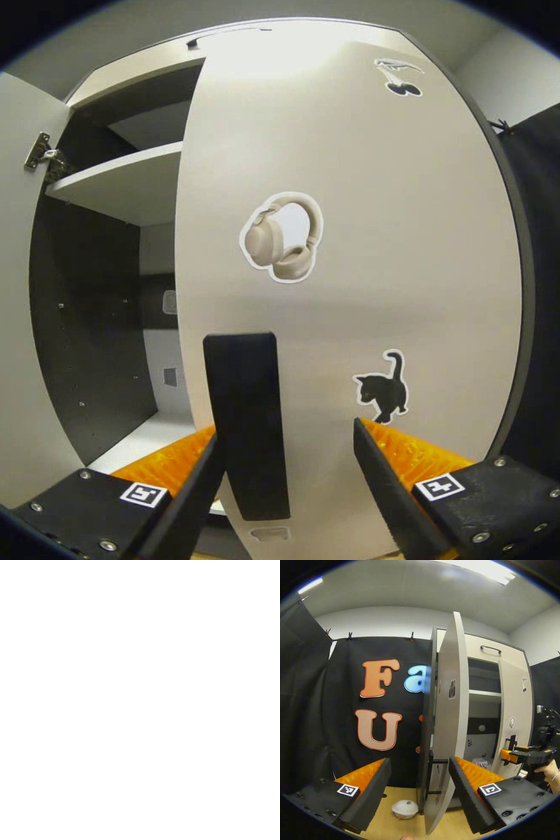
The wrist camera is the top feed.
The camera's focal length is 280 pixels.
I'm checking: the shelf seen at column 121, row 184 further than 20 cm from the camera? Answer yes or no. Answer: yes
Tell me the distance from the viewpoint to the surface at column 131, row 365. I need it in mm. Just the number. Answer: 452
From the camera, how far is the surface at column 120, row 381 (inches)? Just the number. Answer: 16
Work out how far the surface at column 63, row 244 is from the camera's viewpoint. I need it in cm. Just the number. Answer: 30
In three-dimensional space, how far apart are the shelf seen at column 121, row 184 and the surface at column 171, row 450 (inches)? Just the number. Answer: 14
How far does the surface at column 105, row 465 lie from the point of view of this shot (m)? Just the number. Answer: 0.25
